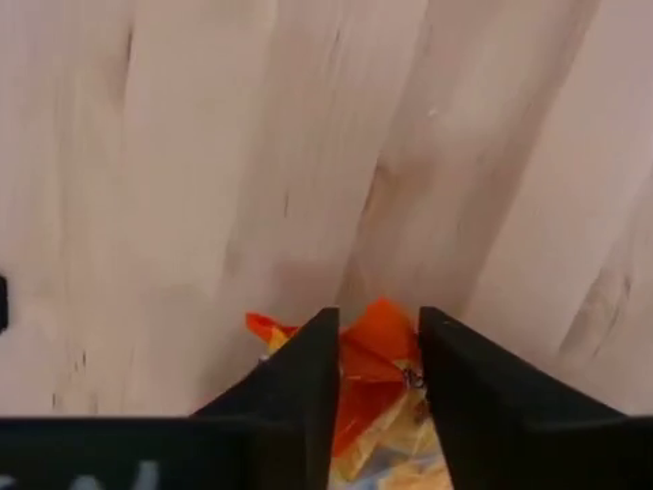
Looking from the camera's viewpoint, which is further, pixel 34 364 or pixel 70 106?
pixel 34 364

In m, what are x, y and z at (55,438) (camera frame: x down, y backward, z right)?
(0.015, -0.035, -0.021)

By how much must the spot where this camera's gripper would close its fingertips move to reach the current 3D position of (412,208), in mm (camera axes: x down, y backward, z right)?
(-32, -47, 16)

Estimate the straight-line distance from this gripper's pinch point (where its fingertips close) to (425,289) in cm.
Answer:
6.1

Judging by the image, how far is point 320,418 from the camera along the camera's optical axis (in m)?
0.07

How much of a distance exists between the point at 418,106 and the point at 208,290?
102mm

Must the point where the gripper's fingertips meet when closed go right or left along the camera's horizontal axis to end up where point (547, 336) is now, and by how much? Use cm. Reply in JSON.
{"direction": "right", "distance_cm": 7.1}

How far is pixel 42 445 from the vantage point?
0.03 m

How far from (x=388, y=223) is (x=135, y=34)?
105 millimetres

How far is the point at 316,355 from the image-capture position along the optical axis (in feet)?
0.25

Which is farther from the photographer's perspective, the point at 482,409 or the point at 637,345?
the point at 637,345

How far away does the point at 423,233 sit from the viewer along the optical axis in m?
0.16

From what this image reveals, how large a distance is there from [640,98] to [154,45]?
0.521 ft

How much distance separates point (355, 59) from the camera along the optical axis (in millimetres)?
142

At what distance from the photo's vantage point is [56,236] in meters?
0.17

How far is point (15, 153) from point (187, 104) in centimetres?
6.6

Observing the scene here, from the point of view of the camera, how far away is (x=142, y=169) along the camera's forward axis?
0.523 feet

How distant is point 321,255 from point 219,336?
5.5 centimetres

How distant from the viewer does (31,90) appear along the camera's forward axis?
154mm

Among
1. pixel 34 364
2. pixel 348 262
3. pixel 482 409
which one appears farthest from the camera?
pixel 34 364

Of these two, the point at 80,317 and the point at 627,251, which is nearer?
the point at 627,251

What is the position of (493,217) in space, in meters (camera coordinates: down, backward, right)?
(-0.010, -0.154, 0.059)

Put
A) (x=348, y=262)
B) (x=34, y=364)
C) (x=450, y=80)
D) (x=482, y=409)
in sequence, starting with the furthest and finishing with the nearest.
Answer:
(x=34, y=364) → (x=348, y=262) → (x=450, y=80) → (x=482, y=409)

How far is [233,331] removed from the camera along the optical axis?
177 mm

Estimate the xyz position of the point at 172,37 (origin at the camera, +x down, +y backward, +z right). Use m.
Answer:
(-0.067, -0.145, -0.050)

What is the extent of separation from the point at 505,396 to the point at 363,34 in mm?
119

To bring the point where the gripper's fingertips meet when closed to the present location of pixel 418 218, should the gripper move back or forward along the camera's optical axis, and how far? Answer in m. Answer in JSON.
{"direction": "forward", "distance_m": 0.048}
